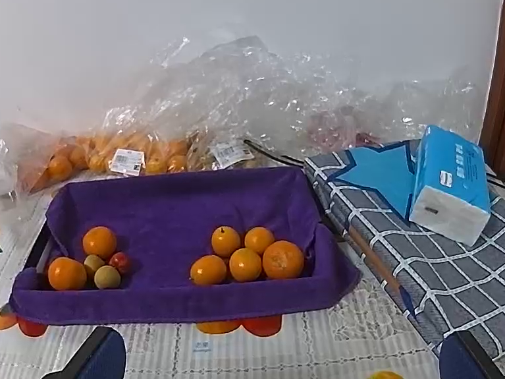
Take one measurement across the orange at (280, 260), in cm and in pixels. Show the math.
Actual span ≈ 4.1 cm
Edges: (262, 260), (303, 260)
Span in pixels = 303 - 262 = 41 px
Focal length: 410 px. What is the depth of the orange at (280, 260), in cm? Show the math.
Distance from the camera = focal length · actual span / span in pixels = 410 · 4.1 / 41 = 41.0 cm
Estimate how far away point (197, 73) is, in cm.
59.3
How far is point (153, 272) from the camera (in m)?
0.420
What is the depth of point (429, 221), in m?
0.440
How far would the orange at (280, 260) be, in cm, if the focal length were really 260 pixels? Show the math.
Distance from the camera = focal length · actual span / span in pixels = 260 · 4.1 / 41 = 26.0 cm
